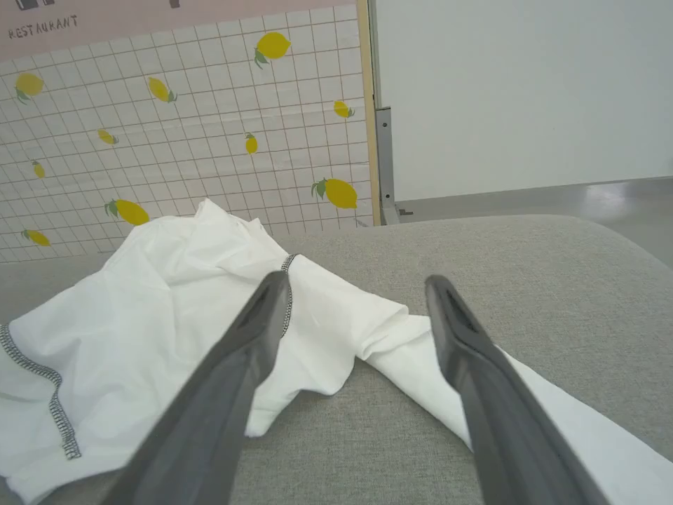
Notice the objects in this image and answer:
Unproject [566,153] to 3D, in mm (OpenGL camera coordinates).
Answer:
(684, 295, -997)

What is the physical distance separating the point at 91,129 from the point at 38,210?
344 millimetres

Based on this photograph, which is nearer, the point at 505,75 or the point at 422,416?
the point at 422,416

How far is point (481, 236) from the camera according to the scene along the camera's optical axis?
1.260ft

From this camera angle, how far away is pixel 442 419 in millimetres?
202

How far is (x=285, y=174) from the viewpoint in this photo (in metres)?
0.898

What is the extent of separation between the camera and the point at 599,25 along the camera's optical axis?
817mm

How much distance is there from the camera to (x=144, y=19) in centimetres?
71.9

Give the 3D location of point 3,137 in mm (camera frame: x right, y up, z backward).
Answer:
(-869, 299, -869)

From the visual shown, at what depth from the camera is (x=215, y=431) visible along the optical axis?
6.2 centimetres

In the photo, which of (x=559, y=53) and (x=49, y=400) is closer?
(x=49, y=400)

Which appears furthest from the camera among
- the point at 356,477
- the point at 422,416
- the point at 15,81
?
the point at 15,81

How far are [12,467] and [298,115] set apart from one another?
0.768 meters

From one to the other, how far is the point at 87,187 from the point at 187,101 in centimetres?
40.4

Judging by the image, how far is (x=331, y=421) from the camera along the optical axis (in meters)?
0.216

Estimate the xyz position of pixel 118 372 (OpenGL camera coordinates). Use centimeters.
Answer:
(-14.7, -8.1, -23.0)

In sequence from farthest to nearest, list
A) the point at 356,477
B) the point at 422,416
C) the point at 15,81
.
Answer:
the point at 15,81 > the point at 422,416 > the point at 356,477

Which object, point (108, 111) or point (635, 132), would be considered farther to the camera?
point (635, 132)

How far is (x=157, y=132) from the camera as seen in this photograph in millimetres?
851

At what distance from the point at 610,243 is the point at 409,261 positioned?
0.740 ft

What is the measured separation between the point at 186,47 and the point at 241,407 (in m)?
0.885

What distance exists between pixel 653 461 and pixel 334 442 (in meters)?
0.174

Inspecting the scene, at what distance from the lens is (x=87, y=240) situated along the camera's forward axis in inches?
41.20
